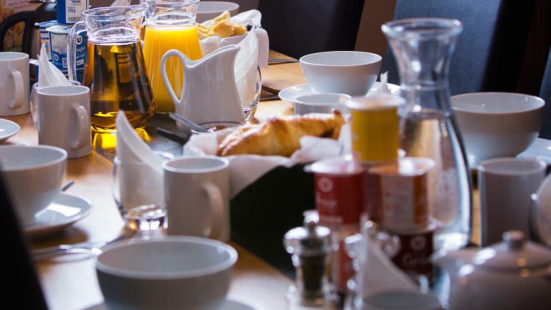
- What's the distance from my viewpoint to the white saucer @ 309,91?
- 2.03 metres
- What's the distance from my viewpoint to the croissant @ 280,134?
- 1.55 metres
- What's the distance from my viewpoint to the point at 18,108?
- 2.03 metres
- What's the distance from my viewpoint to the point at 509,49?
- 2.04 metres
